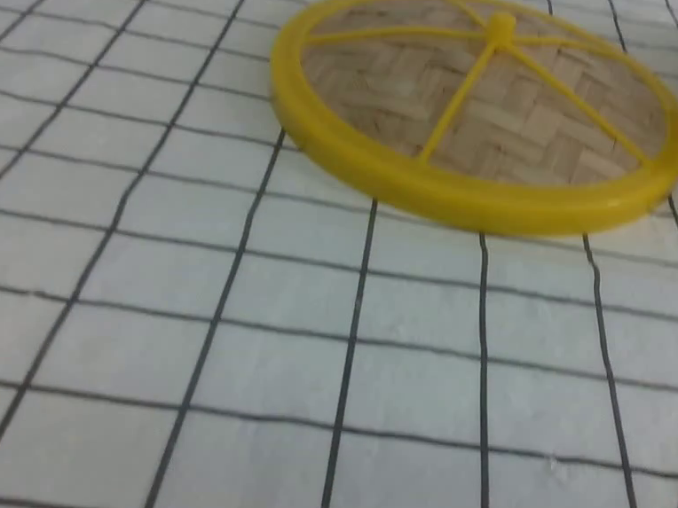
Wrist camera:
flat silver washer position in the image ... no flat silver washer visible
more remote of pixel (599, 343) and the lid at (476, 121) ... the lid at (476, 121)
